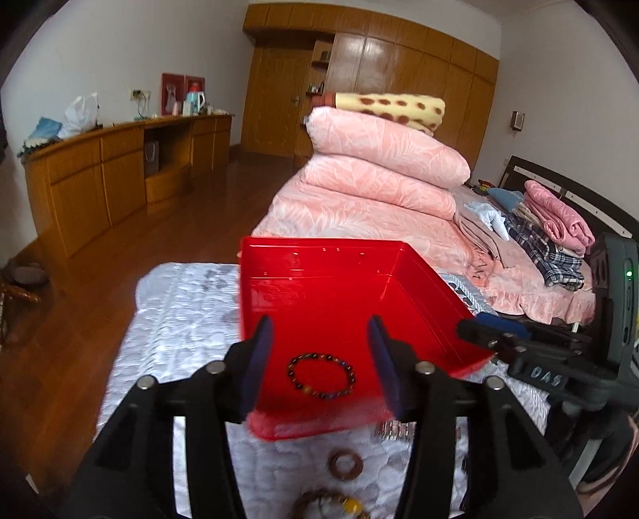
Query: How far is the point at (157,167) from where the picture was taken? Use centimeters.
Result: I'd say 144.7 centimeters.
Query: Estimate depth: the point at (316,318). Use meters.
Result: Roughly 0.301 meters.
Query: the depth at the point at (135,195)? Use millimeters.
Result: 1258 millimeters, roughly.
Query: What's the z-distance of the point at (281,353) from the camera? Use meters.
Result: Its depth is about 0.246 meters.
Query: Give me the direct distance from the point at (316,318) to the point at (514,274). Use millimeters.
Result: They're about 892 millimeters apart.
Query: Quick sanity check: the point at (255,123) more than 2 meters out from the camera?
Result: Yep.
